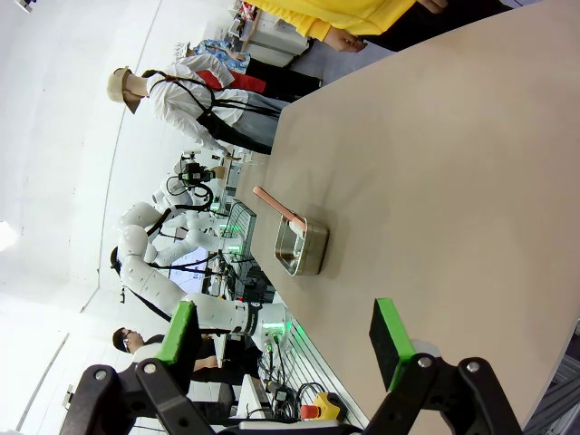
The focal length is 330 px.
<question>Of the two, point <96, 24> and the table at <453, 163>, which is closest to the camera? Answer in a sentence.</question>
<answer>In this photo, of point <96, 24> and the table at <453, 163>, the one closer to the camera is the table at <453, 163>.</answer>
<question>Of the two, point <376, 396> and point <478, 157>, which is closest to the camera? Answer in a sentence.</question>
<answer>In this photo, of point <376, 396> and point <478, 157>, the one closer to the camera is point <478, 157>.</answer>
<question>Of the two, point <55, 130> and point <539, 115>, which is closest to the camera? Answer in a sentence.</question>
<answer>In this photo, of point <55, 130> and point <539, 115>, the one closer to the camera is point <539, 115>.</answer>
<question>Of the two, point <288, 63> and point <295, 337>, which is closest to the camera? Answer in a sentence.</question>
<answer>In this photo, of point <288, 63> and point <295, 337>, the one closer to the camera is point <295, 337>.</answer>
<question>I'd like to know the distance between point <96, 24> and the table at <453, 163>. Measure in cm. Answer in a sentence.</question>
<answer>The direct distance between point <96, 24> and the table at <453, 163> works out to 532.1 cm.</answer>
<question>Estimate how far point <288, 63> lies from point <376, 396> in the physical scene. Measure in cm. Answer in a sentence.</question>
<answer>In the real scene, point <376, 396> and point <288, 63> are separated by 500.3 cm, point to point.</answer>
